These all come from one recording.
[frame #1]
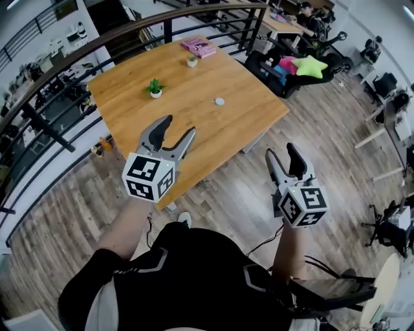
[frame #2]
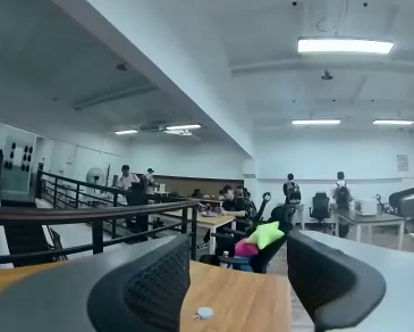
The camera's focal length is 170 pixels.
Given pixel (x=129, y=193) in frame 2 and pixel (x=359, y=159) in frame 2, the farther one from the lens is pixel (x=359, y=159) in frame 2.
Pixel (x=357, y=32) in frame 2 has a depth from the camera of 1.50 m.
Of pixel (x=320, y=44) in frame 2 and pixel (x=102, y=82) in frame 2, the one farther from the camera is pixel (x=102, y=82) in frame 2.
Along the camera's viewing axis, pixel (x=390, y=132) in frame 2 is 3.48 m out.
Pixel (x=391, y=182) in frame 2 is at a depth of 3.33 m.
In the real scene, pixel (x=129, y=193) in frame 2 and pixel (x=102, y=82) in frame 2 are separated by 3.06 m, point to point.
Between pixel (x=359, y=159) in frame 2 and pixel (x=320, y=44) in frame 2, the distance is 4.34 m.
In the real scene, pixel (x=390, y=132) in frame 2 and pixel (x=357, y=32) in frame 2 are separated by 4.19 m, point to point.
